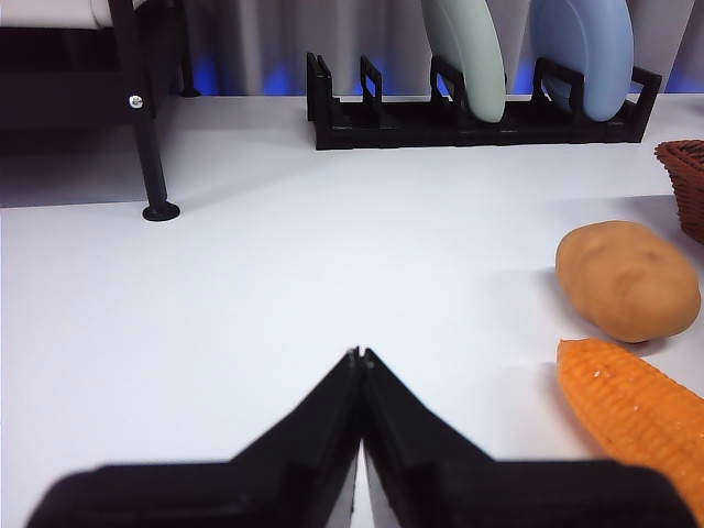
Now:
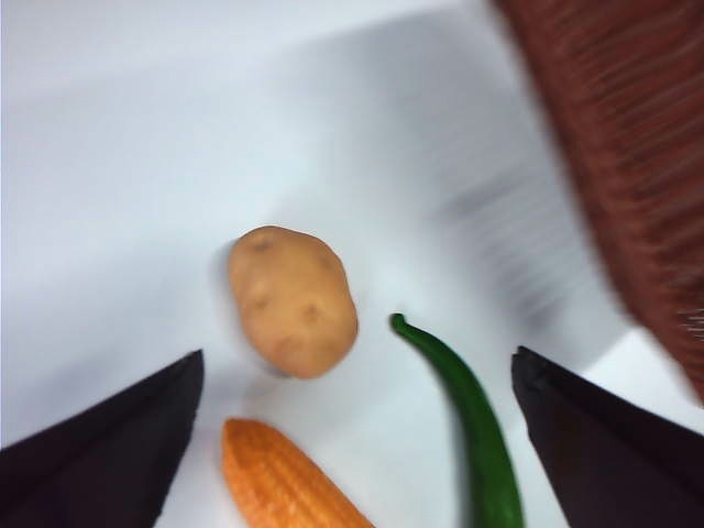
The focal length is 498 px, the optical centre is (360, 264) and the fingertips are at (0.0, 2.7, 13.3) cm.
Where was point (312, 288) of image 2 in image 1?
[648, 240]
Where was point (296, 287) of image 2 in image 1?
[633, 237]
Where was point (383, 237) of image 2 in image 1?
out of view
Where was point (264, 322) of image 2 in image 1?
[601, 264]
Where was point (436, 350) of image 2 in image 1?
out of view
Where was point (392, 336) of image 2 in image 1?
out of view
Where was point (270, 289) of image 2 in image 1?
[605, 241]
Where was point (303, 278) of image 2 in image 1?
[638, 232]
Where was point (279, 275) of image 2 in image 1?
[614, 231]
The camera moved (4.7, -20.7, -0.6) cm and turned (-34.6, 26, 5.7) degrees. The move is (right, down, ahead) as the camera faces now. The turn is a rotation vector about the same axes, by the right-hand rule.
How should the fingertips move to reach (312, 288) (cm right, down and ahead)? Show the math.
In image 1: (648, 240)
Lens distortion: small
Without the rotation = (648, 240) rotated by (34.6, -26, -5.7) degrees = (404, -110)
Parallax in y = -110 - 288 = -398 px
Pixels from centre = -110 - 264 = -374 px
Depth = (focal length × move down - pixels from centre × move ahead) / parallax = (498 × (-20.7) - (-374) × (-0.6)) / (-398) = (-10308.6 - 224.4) / (-398) = -10533 / (-398) = 26.5 cm
Right of the camera = (x - centre x) × depth / focal length = (312 - 360) × 26.5 / 498 = -2.6 cm
Down from the camera = (y - centre y) × depth / focal length = (288 - 264) × 26.5 / 498 = 1.3 cm
Offset = (right, down, depth) - fingertips = (-2.6, 1.3, 26.5) - (0.0, 2.7, 13.3) = (-2.6, -1.4, 13.2) cm
Between the fingers? no
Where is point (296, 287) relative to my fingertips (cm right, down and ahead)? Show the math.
In image 1: (633, 237)
Lens distortion: small
Without the rotation = (633, 237) rotated by (34.6, -26, -5.7) degrees = (390, -115)
Parallax in y = -115 - 287 = -402 px
Pixels from centre = -115 - 264 = -379 px
Depth = (focal length × move down - pixels from centre × move ahead) / parallax = (498 × (-20.7) - (-379) × (-0.6)) / (-402) = (-10308.6 - 227.4) / (-402) = -10536 / (-402) = 26.2 cm
Right of the camera = (x - centre x) × depth / focal length = (296 - 360) × 26.2 / 498 = -3.4 cm
Down from the camera = (y - centre y) × depth / focal length = (287 - 264) × 26.2 / 498 = 1.2 cm
Offset = (right, down, depth) - fingertips = (-3.4, 1.2, 26.2) - (0.0, 2.7, 13.3) = (-3.4, -1.5, 12.9) cm
Between the fingers? no
